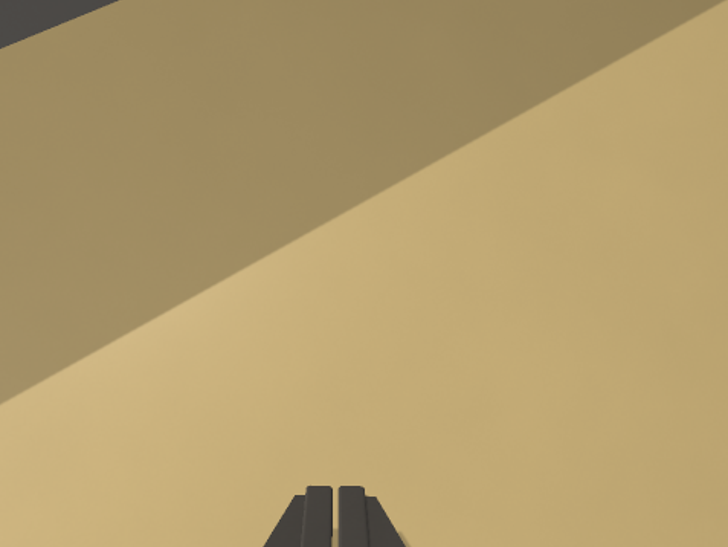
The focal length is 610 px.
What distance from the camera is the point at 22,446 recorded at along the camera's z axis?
0.449 ft

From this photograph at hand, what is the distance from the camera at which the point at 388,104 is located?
0.17 m

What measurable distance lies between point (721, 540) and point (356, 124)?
0.15m

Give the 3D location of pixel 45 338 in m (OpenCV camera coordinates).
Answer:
(-0.076, 0.016, 0.141)

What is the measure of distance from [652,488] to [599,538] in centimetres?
2.0

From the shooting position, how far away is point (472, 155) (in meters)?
0.17

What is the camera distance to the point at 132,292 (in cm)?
14.7

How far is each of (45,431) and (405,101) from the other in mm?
124

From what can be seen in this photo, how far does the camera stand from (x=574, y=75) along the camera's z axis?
0.594ft

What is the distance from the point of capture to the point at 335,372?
0.506 ft

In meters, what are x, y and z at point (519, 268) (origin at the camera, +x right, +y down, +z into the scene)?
(0.042, -0.001, 0.168)

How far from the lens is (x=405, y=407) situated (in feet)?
0.51

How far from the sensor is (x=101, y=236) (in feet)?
0.48

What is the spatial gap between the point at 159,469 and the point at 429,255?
86 mm

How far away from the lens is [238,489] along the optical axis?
0.14 metres

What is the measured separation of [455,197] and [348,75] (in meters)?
0.04

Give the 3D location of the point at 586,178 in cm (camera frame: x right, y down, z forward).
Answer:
(6.3, -2.7, 17.7)
